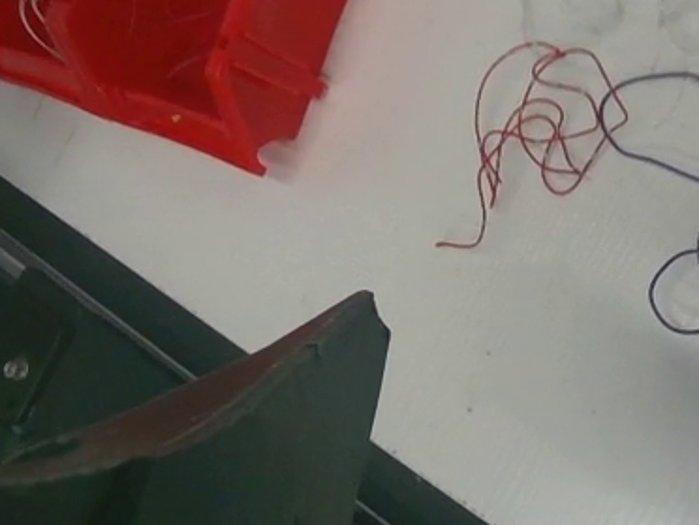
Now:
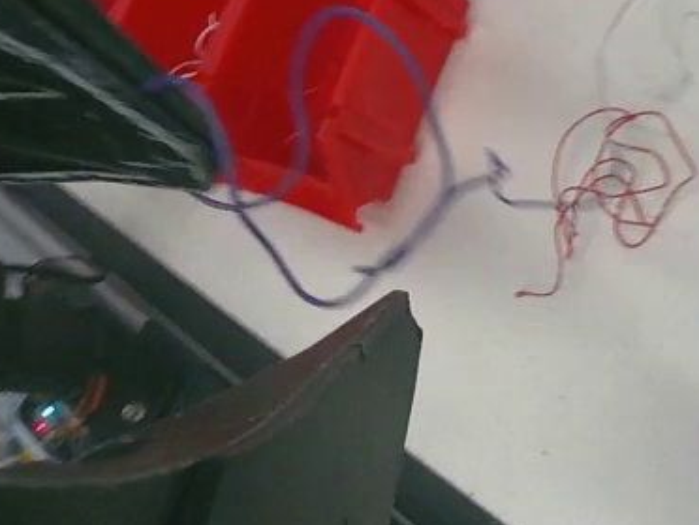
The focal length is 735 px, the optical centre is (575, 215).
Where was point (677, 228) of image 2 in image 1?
[609, 175]
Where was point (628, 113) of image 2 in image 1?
[556, 50]
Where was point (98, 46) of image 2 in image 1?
moved
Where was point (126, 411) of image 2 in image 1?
[8, 368]
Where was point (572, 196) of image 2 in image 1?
[496, 140]
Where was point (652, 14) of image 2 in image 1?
out of view
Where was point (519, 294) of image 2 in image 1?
[439, 245]
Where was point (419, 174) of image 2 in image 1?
[327, 111]
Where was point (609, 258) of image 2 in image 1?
[536, 207]
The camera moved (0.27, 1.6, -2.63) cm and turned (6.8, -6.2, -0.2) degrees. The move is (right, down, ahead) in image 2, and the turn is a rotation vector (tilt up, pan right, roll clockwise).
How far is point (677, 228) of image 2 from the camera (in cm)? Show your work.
Match in image 1: (609, 175)
Lens distortion: small
With the camera's turn undone = (609, 175) rotated by (-6.8, 6.2, 0.2) degrees = (690, 263)
Parallax in y = 263 - 228 = 35 px
Pixels from centre = 263 - 215 = 48 px
Depth = (focal length · move down - pixels from centre · move ahead) / parallax = (735 · 1.6 - 48 · (-2.63)) / 35 = (1176 - (-126.24)) / 35 = 1302.24 / 35 = 37.2 cm
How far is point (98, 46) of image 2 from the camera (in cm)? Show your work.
Match in image 1: it moved, so can't triangulate
Estimated depth ≈ 16.3 cm
